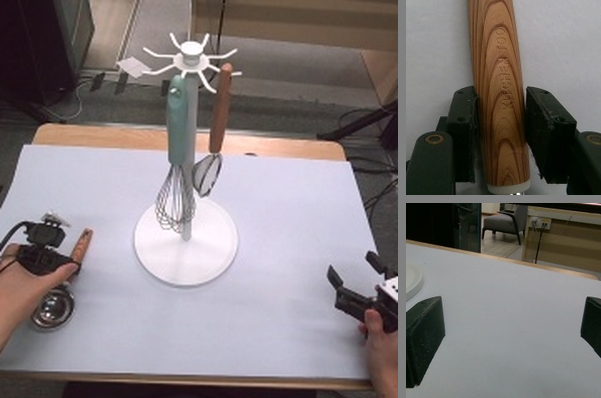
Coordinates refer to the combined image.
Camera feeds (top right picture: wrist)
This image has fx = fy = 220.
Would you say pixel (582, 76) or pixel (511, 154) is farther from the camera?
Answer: pixel (582, 76)
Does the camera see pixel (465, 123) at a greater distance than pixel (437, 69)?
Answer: no
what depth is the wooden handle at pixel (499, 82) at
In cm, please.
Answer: 9.6
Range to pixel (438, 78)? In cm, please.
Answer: 10.9
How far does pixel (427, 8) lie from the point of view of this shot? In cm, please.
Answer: 10.8
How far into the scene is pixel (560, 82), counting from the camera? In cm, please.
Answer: 12.3
